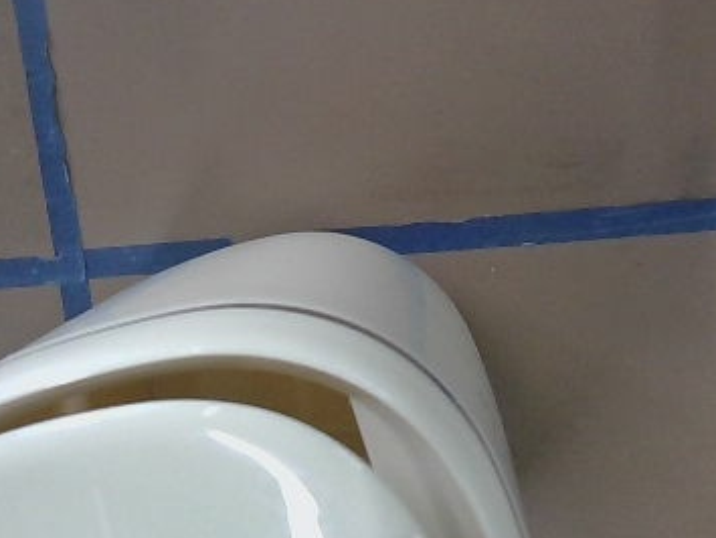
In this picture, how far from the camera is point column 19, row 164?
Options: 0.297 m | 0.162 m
0.297 m

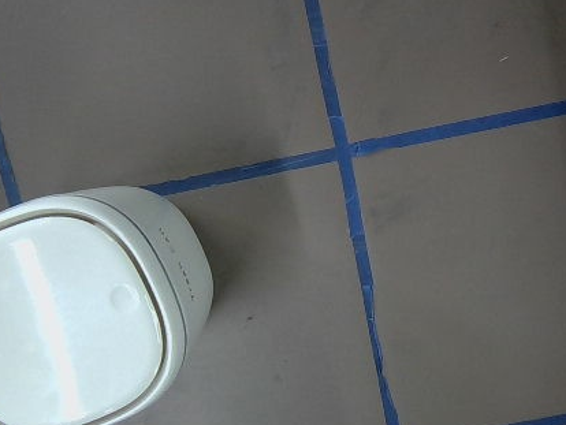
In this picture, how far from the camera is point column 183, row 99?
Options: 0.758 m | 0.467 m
0.467 m

